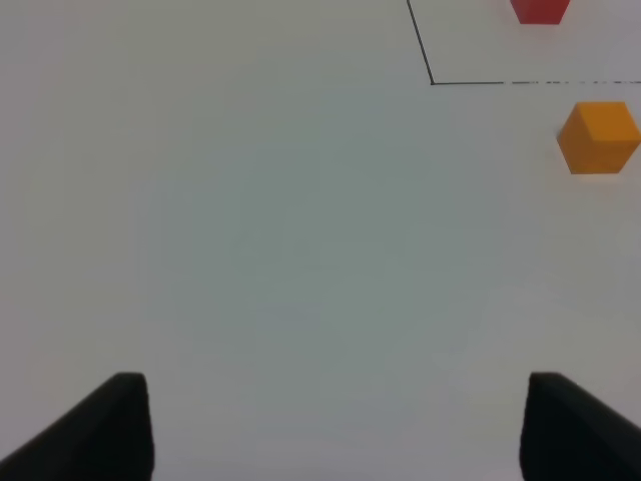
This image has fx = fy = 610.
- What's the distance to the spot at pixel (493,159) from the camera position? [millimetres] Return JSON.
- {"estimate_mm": 488}
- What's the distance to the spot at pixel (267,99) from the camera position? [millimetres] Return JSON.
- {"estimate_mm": 513}
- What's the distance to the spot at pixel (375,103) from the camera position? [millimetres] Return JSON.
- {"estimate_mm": 520}
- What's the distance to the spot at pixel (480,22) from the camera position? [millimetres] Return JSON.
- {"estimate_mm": 606}
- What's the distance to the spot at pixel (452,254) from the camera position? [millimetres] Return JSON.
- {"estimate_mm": 424}
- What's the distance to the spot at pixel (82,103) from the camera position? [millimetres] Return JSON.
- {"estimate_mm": 492}
